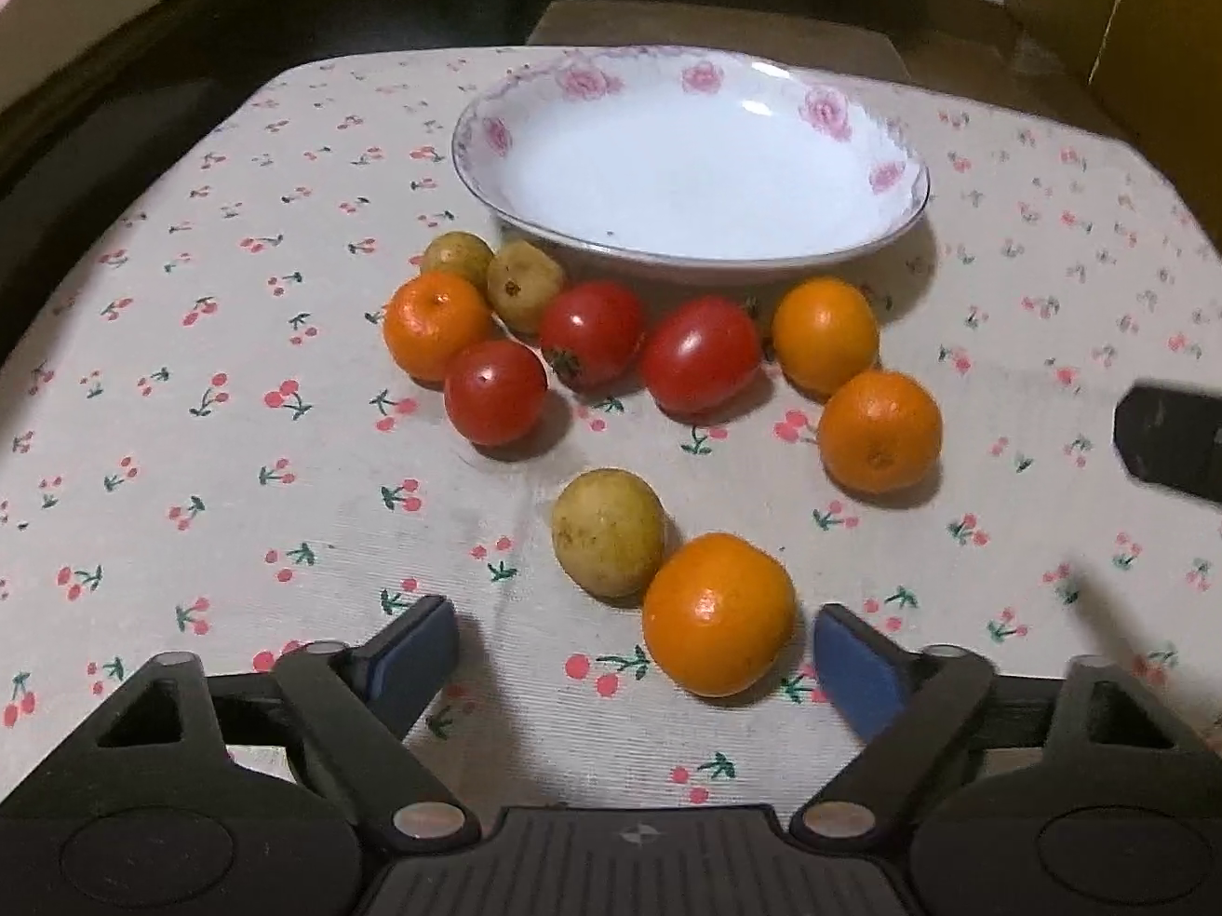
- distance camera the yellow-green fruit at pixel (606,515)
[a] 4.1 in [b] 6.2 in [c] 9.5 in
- b
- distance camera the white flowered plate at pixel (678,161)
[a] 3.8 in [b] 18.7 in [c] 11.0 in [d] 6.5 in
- c
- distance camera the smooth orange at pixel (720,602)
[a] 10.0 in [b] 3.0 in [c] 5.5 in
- c
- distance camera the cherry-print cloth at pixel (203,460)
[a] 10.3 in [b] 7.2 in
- b
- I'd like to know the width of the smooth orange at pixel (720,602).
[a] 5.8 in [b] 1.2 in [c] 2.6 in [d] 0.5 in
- b
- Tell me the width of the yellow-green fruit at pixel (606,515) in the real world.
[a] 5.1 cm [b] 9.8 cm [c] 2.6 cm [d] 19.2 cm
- c
